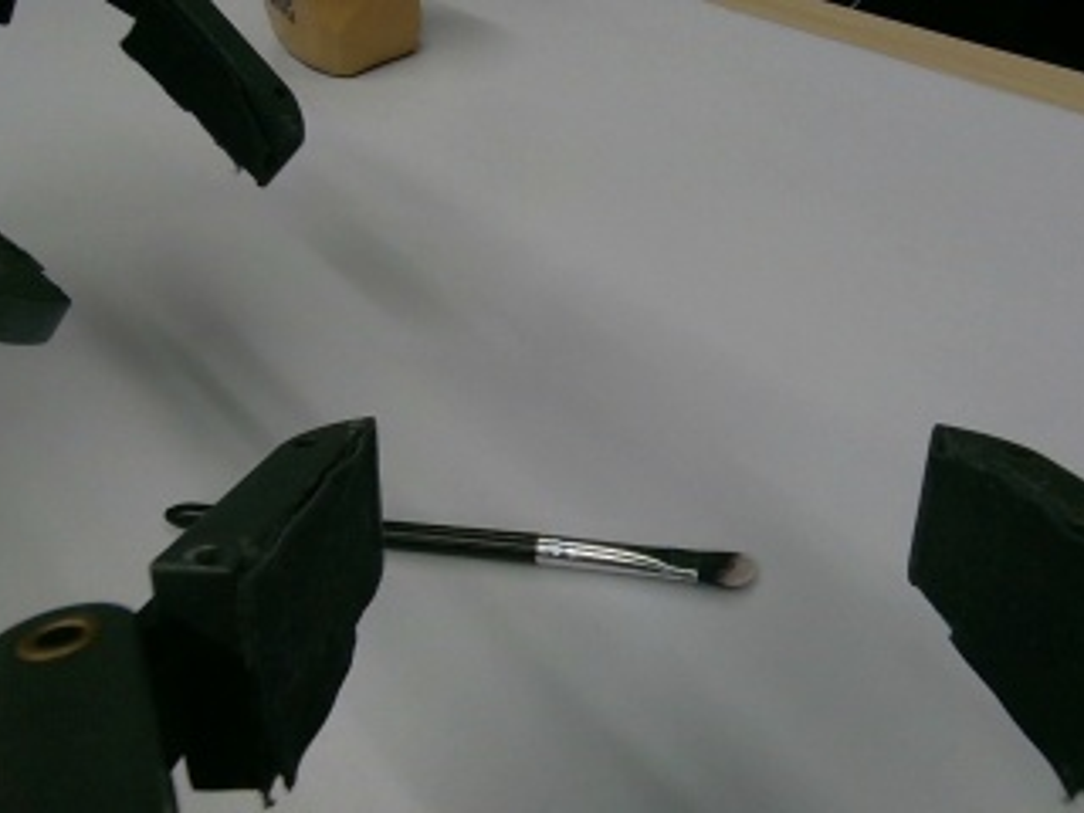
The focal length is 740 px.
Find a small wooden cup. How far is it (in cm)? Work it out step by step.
Location: (343, 35)
Opposite edges: (279, 38), (418, 38)
Size in the image = 418 - 279 = 139 px
Physical size: about 7.1 cm
Distance from the camera = focal length * physical size / size in the image = 740 * 7.1 / 139 = 37.8 cm
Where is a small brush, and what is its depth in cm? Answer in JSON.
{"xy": [723, 567], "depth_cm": 18.5}
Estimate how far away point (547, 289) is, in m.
0.26
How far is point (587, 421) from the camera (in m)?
0.22
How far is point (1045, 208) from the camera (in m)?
0.29
